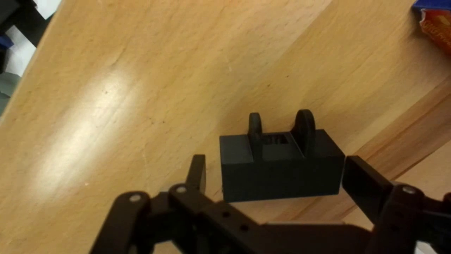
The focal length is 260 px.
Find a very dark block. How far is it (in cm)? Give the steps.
Location: (280, 165)
Opposite edges: (221, 159), (340, 150)
Span in the image = sqrt((340 - 221)^2 + (159 - 150)^2) = 119 px
True span ≈ 7.4 cm
Depth = focal length * true span / span in the image = 260 * 7.4 / 119 = 16.2 cm
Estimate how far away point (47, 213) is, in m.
0.21
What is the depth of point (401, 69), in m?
0.16
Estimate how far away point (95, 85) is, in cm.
16.0
